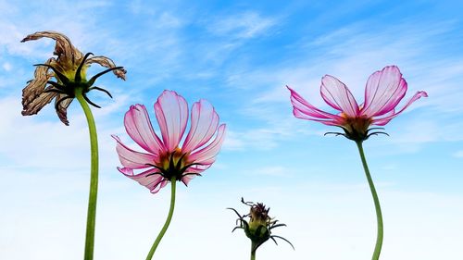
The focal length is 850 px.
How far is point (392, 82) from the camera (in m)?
0.404
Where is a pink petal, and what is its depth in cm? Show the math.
Pixel: (171, 117)
Endpoints: (170, 91), (172, 150)
Span in the image = sqrt((172 - 170)**2 + (150 - 91)**2) = 59 px
Actual span ~ 2.8 cm
Depth = focal length * actual span / span in the image = 850 * 2.8 / 59 = 40.3 cm
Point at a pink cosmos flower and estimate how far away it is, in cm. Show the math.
Pixel: (349, 108)
Endpoints: (294, 114), (423, 92)
Span in the image = sqrt((423 - 294)**2 + (114 - 92)**2) = 131 px
Actual span ~ 6.4 cm
Depth = focal length * actual span / span in the image = 850 * 6.4 / 131 = 41.5 cm
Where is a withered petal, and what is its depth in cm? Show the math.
Pixel: (60, 45)
Endpoints: (29, 34), (81, 57)
Span in the image = sqrt((81 - 29)**2 + (57 - 34)**2) = 57 px
Actual span ~ 2.6 cm
Depth = focal length * actual span / span in the image = 850 * 2.6 / 57 = 38.8 cm
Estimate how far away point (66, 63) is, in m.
0.381
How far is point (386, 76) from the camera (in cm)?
40.5
